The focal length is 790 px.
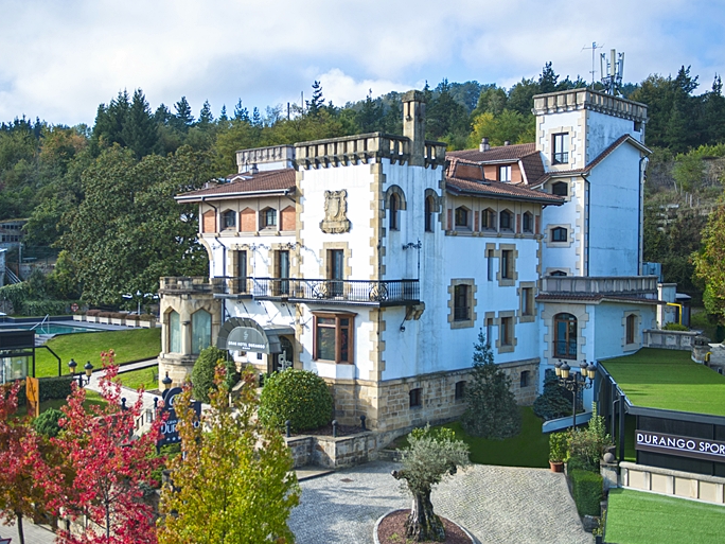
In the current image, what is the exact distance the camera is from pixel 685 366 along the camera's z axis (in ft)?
116

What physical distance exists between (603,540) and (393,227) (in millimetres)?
16174

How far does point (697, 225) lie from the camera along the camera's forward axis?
205 feet

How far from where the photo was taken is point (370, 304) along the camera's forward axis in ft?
105

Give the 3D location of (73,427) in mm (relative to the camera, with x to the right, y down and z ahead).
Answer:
(-7942, 4282, 21295)

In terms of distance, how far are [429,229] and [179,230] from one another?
21775 mm

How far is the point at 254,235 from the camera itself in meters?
38.2

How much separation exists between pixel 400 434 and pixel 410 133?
1284 centimetres

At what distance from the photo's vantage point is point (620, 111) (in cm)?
4637

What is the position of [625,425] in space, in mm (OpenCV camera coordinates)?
(11190, 6539, 33661)

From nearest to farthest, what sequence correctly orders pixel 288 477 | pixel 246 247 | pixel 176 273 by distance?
pixel 288 477
pixel 246 247
pixel 176 273

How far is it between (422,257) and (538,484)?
1089 cm

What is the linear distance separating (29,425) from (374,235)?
1501 centimetres

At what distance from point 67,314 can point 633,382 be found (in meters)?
54.0

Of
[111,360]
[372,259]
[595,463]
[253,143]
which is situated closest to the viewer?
[111,360]

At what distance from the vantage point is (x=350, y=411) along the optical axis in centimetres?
3294

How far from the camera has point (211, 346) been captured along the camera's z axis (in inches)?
1518

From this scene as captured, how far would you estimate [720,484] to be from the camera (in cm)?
2309

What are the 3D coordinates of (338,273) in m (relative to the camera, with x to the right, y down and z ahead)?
(-1.04, 0.05, 34.15)

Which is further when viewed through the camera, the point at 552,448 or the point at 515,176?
the point at 515,176

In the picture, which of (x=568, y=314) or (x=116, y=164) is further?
(x=116, y=164)

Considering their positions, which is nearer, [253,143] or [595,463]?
[595,463]

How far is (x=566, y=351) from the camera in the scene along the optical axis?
1562 inches
